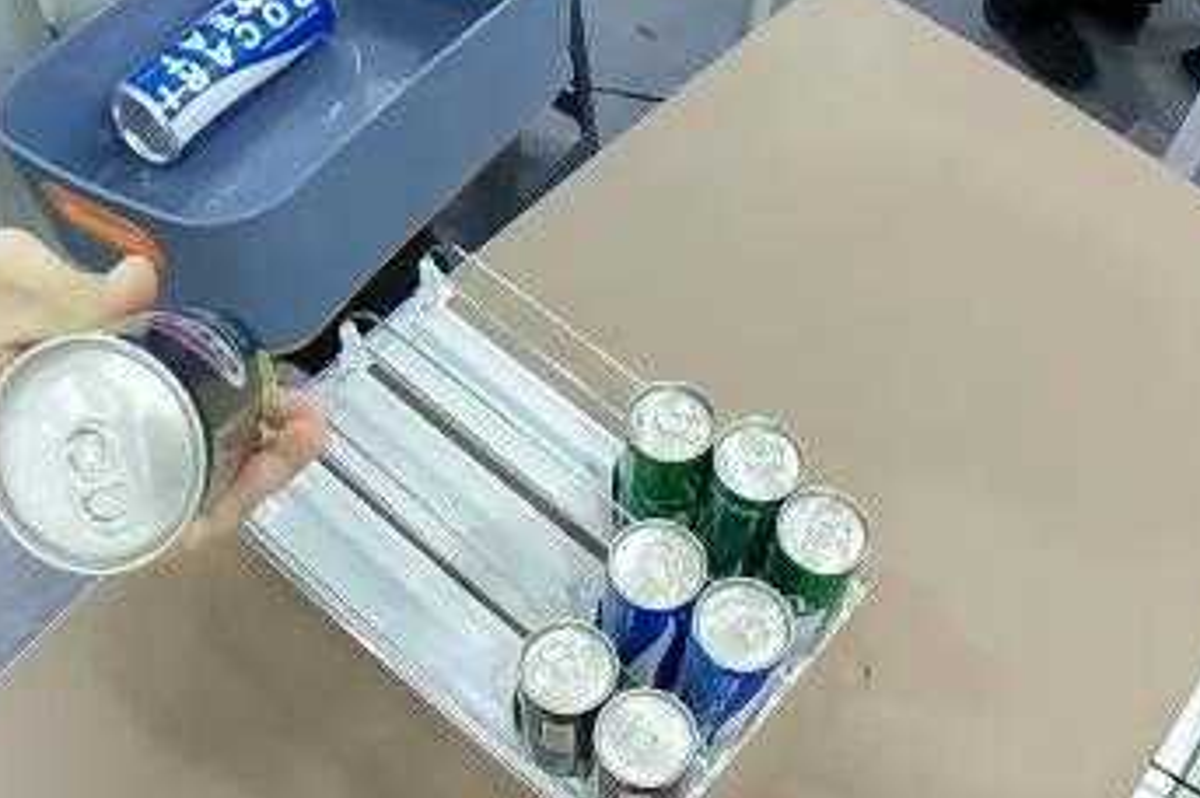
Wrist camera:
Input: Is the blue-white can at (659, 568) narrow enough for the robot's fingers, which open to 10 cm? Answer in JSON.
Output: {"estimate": true}
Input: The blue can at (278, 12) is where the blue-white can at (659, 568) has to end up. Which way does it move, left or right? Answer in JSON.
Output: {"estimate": "left"}
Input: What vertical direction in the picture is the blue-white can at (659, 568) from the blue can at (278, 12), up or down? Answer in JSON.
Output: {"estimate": "down"}
